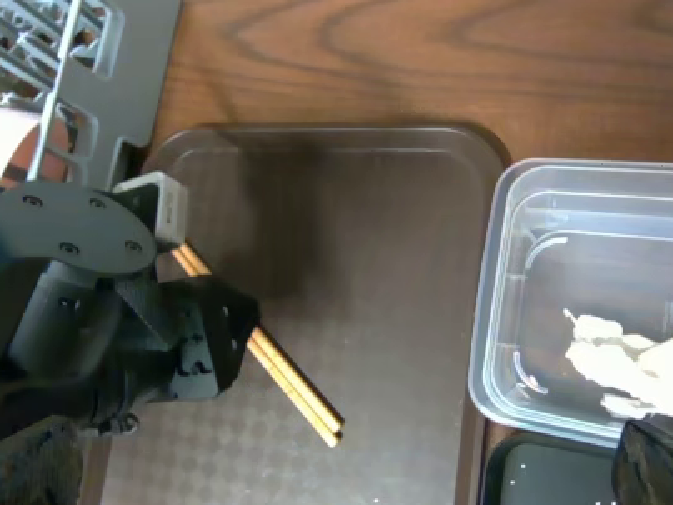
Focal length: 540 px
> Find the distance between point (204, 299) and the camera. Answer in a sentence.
The photo places point (204, 299) at a depth of 0.284 meters.
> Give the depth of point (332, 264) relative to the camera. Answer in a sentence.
The camera sees point (332, 264) at a depth of 0.401 meters.
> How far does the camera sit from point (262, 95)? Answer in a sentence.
Looking through the camera, point (262, 95) is about 0.457 meters away.
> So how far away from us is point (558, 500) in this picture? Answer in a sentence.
In camera coordinates, point (558, 500) has a depth of 0.319 meters.
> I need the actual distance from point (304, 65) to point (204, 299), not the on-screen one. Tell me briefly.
Straight-line distance, point (304, 65) to point (204, 299): 0.247 meters.
